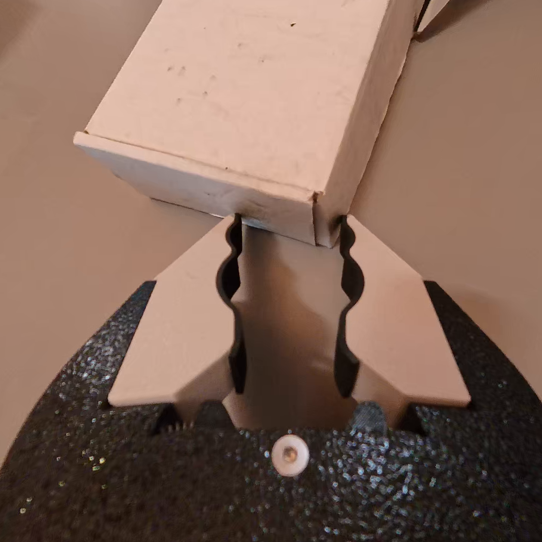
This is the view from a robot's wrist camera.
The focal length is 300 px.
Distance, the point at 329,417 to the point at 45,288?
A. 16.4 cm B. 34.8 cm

A. 16.4 cm

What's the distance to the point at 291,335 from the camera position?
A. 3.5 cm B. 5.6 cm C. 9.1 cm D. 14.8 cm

D. 14.8 cm

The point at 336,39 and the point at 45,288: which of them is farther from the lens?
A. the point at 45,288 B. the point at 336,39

A. the point at 45,288

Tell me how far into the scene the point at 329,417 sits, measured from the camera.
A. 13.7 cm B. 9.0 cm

A. 13.7 cm

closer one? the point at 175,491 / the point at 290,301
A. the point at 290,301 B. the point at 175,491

B. the point at 175,491

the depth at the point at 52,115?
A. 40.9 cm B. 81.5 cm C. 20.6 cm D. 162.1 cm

C. 20.6 cm

